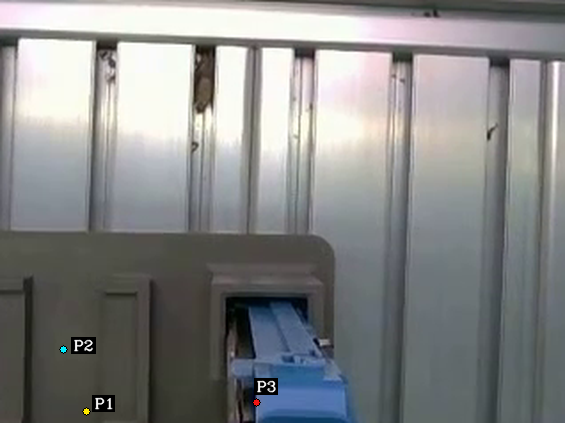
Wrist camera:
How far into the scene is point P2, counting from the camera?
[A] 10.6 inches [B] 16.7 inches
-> A
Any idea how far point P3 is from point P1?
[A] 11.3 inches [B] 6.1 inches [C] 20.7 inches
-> B
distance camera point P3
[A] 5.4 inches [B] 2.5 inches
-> A
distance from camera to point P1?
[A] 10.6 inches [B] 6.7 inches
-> A
